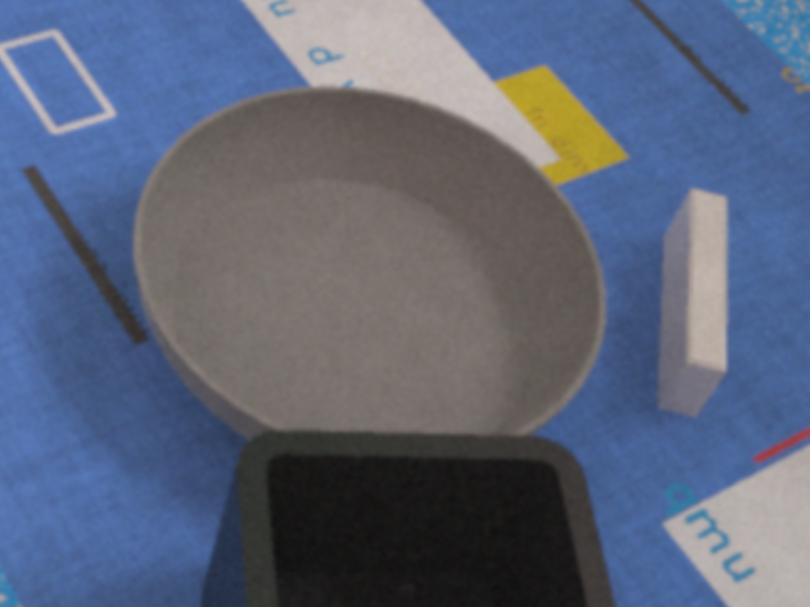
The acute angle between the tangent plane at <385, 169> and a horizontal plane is 56°.
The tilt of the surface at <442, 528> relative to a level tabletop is 90°.
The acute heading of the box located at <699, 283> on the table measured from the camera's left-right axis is 82°.
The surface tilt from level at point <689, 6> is 0°.
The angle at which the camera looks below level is 49°.
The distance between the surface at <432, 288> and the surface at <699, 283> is 0.06m.
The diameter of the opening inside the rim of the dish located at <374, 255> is 0.10m.
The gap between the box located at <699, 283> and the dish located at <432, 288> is 0.02m.
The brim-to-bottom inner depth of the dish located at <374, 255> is 0.02m.
